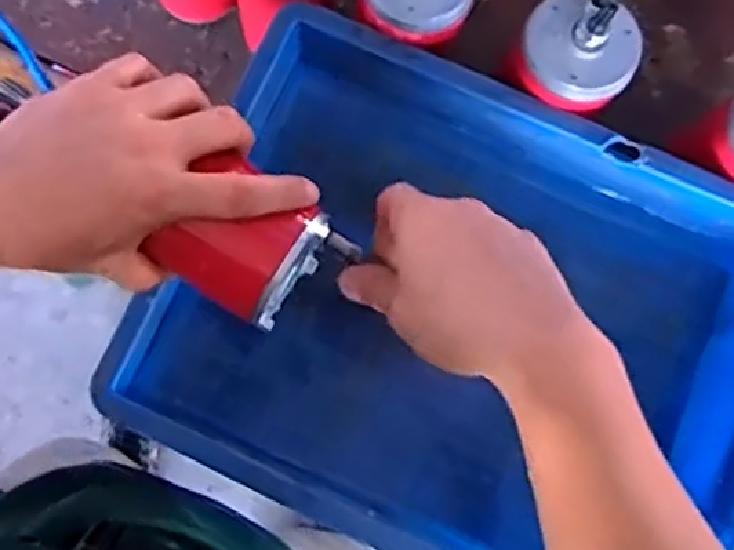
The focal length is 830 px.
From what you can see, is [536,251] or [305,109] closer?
[536,251]

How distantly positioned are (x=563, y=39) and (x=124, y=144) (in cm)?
28.8

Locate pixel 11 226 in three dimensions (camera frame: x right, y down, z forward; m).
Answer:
(-0.171, -0.024, 0.385)

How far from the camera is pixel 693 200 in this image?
56.3cm

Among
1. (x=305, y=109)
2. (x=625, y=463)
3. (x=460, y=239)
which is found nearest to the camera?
(x=625, y=463)

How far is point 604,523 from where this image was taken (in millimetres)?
349

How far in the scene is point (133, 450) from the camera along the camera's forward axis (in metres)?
1.301

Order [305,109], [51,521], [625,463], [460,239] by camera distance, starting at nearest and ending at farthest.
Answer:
1. [625,463]
2. [460,239]
3. [51,521]
4. [305,109]

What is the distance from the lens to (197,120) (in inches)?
17.07

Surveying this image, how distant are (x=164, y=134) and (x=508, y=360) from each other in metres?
0.206

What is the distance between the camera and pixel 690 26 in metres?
0.724

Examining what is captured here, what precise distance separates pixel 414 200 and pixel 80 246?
0.568 ft

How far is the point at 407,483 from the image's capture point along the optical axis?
0.629 metres

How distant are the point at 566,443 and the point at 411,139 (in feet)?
1.063

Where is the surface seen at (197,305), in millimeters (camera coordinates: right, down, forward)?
(-123, 20, 597)

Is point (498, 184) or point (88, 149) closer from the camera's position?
point (88, 149)

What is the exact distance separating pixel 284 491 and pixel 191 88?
243mm

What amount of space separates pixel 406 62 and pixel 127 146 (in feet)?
0.715

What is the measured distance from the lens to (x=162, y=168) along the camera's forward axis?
0.416m

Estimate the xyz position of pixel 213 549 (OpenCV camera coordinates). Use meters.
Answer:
(-0.090, 0.155, 0.491)

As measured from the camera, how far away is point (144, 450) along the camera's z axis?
1.302m

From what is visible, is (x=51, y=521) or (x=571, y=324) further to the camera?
(x=51, y=521)

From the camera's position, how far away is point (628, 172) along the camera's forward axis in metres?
0.550
